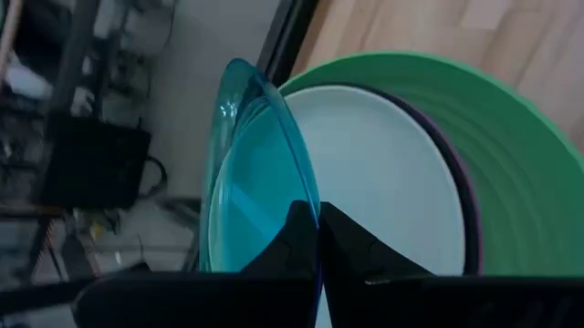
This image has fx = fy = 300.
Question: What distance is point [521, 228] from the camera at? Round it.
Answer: 14 centimetres

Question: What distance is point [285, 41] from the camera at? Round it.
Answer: 28 centimetres

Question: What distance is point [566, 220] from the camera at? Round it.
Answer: 13 centimetres

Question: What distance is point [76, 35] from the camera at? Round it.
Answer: 176 centimetres

